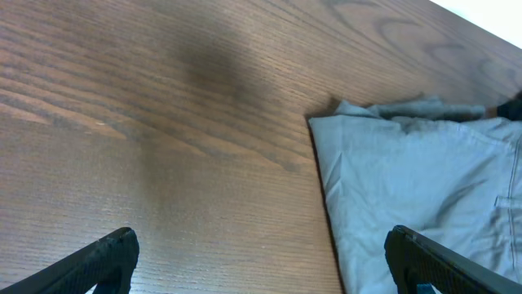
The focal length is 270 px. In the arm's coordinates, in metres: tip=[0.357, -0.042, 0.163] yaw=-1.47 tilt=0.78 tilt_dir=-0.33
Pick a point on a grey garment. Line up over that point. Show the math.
Grey garment: pixel (421, 171)
Where the gripper would land: (191, 222)
Offset right in the picture: about 0.298 m
Offset up in the picture: about 0.065 m
Picture right, in the arm's axes = (cos(yaw), sin(yaw)) = (cos(-1.47), sin(-1.47)) = (0.101, -0.995)
Picture up, in the arm's axes = (-sin(yaw), cos(yaw)) = (0.995, 0.101)
Move = offset right * picture right + offset up * picture up = 0.298 * (0.101, -0.995) + 0.065 * (0.995, 0.101) = (0.095, -0.290) m
New position = tip + move = (0.357, -0.042) + (0.095, -0.290) = (0.452, -0.332) m
Distance to move = sqrt(0.095^2 + (-0.290)^2) = 0.305 m
Lined up already (within 0.02 m)? 0.305 >= 0.02, so no
